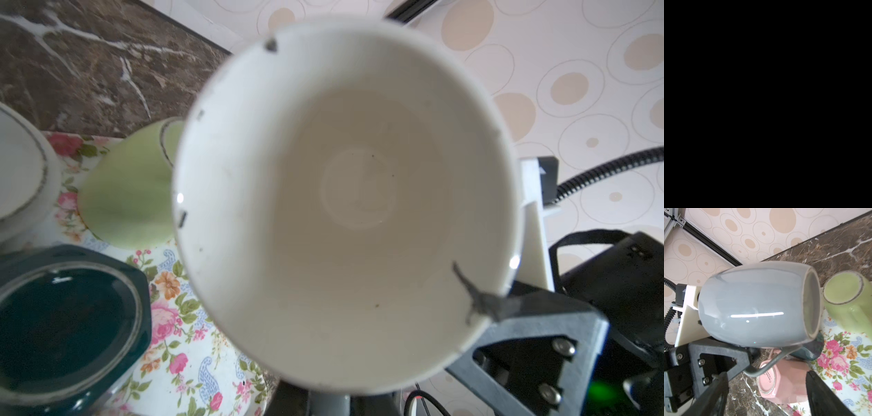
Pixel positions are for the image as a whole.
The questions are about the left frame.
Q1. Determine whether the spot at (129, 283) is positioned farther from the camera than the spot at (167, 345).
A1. no

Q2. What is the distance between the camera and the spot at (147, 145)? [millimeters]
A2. 160

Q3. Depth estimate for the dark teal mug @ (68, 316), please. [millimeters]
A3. 92

